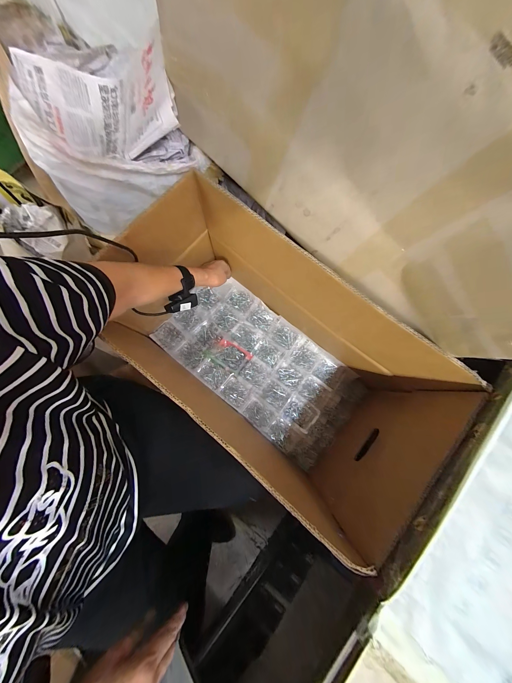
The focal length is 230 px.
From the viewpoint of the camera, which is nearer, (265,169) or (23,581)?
(23,581)

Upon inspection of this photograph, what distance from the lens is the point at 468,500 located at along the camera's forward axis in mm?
288

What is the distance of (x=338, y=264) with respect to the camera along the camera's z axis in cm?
38.9

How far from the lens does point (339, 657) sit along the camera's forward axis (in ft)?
0.87

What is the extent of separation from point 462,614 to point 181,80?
74.4cm

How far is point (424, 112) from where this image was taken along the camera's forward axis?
192 mm

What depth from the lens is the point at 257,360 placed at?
2.195 ft

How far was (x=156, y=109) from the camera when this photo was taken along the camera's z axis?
321 millimetres

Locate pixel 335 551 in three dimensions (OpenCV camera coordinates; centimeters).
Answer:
(10.1, 26.7, 29.2)

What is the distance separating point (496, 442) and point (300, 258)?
371mm

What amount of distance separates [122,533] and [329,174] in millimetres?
587

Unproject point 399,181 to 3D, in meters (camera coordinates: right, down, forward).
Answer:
(0.153, -0.170, 0.245)

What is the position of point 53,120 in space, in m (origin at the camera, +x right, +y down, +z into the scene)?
(-0.329, -0.360, 0.373)

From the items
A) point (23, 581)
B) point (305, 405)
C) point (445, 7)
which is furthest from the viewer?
point (305, 405)

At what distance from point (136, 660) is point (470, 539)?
0.42 m

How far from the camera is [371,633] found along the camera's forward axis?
0.865ft

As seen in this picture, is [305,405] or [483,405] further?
[305,405]

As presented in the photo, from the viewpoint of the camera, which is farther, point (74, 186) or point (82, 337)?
point (74, 186)

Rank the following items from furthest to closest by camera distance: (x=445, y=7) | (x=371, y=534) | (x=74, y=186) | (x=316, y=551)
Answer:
(x=316, y=551) > (x=74, y=186) > (x=371, y=534) > (x=445, y=7)

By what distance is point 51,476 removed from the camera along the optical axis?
20.3 centimetres

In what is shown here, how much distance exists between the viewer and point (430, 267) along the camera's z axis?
11.57 inches

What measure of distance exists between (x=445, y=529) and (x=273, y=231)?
1.516ft

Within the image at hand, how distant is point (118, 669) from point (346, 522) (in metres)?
0.34
